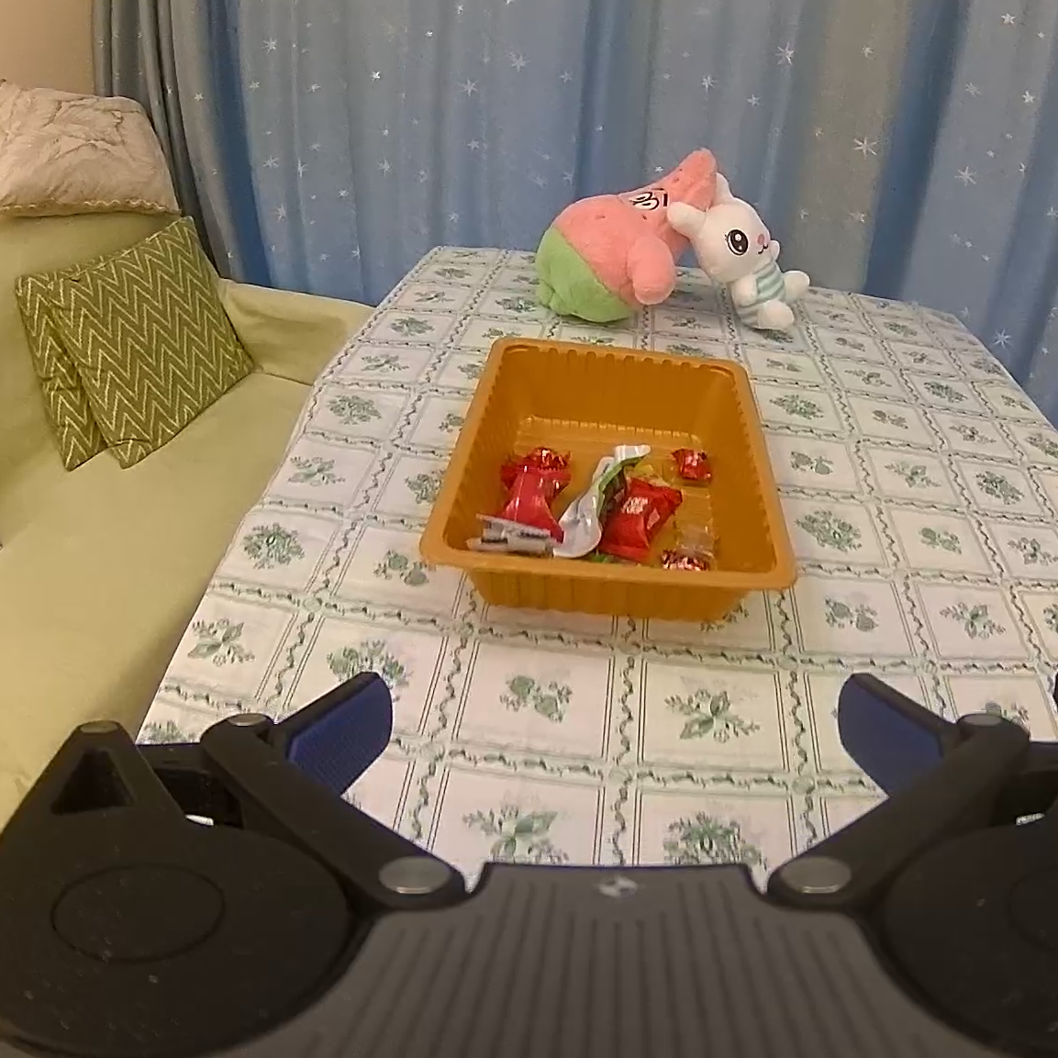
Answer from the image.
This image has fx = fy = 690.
<question>The orange tray: how wide (cm)? Format: JSON</question>
<answer>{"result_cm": 21.6}</answer>
<question>What's the distance from my viewpoint to the orange tray (cm)? Format: JSON</question>
<answer>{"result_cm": 55.9}</answer>
<question>What depth does the camera see the white bunny plush at (cm)? Format: JSON</question>
<answer>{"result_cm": 72.4}</answer>
